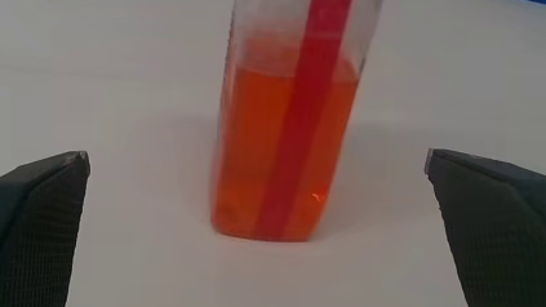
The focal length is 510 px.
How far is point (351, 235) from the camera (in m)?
0.20
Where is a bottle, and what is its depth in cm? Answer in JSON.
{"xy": [306, 29], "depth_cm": 15.1}
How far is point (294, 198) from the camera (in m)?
0.18
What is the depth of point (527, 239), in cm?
7.1
